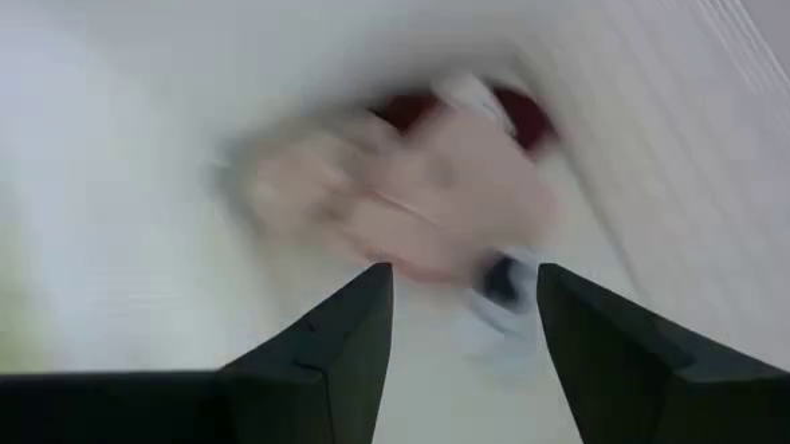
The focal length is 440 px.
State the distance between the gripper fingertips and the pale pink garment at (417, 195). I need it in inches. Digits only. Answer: 7.2
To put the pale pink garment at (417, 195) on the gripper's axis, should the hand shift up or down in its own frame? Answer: down
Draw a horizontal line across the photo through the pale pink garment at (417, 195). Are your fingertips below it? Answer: yes
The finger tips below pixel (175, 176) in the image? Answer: yes
